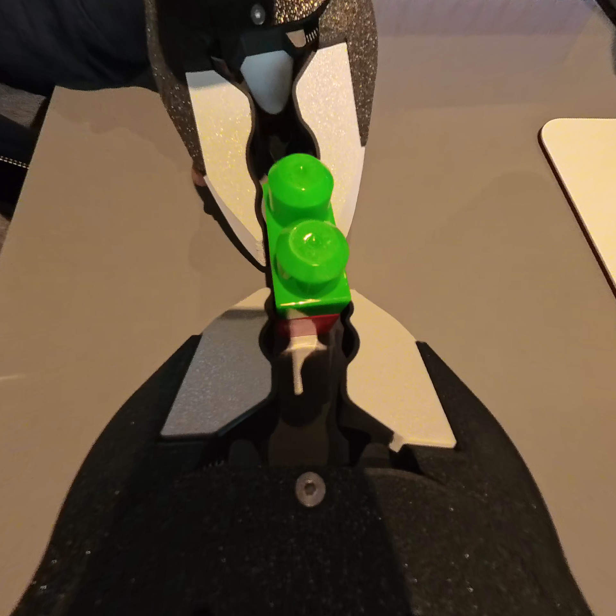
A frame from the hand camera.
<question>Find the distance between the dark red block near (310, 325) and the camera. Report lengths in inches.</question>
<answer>4.9 in from the camera.</answer>
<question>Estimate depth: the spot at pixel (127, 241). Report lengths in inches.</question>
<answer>About 6.7 in.</answer>
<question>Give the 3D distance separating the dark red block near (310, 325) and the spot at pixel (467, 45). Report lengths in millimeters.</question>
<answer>roughly 360 mm</answer>
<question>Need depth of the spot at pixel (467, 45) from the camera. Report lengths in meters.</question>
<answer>Close to 0.271 m.</answer>
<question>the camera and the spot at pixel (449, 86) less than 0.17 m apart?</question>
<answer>No</answer>
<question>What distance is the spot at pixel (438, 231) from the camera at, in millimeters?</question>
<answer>Approximately 191 mm.</answer>
